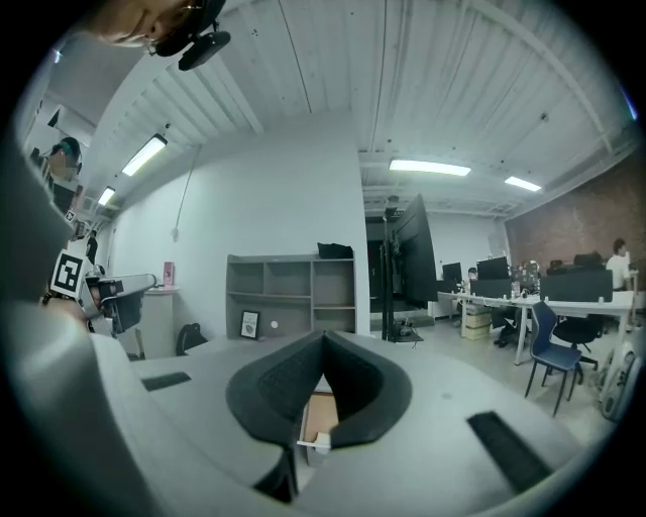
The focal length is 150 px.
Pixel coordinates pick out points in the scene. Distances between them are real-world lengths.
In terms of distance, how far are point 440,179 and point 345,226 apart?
2.540 meters

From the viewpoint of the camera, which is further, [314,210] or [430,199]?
[430,199]

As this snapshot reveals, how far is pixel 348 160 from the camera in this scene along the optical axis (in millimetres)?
1120

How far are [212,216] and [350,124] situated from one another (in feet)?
5.206

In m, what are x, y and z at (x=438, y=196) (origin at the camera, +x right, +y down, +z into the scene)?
(2.413, -1.231, 2.619)

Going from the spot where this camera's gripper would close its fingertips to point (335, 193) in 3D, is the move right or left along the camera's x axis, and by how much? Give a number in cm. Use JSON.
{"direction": "right", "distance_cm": 9.7}

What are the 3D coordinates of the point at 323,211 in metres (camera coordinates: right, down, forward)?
(-0.001, -0.315, 1.072)

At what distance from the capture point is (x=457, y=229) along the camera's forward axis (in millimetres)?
3138

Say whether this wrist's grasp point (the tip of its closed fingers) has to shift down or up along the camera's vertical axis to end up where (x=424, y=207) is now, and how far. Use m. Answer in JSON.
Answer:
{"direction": "up", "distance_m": 0.357}

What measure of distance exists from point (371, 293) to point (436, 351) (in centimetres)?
240.0

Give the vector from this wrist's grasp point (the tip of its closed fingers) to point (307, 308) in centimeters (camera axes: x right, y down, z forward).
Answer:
(-10.3, 30.9, 88.2)

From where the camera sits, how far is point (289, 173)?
1.168 meters

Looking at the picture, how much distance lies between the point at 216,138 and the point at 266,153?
104.9cm

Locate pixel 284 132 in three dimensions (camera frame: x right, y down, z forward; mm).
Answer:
(-402, -1245, 1271)

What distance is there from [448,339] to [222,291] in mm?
3404

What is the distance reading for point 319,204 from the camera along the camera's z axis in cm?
108.4

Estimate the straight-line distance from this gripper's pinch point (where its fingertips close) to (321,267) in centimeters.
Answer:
90.5

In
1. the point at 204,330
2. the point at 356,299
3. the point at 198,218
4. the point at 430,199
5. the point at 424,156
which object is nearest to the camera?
the point at 356,299

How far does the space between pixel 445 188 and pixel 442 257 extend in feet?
5.468

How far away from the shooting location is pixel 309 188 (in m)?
1.117

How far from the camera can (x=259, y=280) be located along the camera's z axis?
105.1cm

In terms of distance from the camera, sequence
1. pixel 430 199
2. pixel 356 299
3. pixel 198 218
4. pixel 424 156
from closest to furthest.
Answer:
pixel 356 299
pixel 198 218
pixel 424 156
pixel 430 199

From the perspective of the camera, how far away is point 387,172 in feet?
7.206

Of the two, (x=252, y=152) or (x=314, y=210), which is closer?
(x=314, y=210)

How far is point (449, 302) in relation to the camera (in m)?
3.001

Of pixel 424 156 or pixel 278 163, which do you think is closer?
pixel 278 163

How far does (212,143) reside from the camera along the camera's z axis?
1.439m
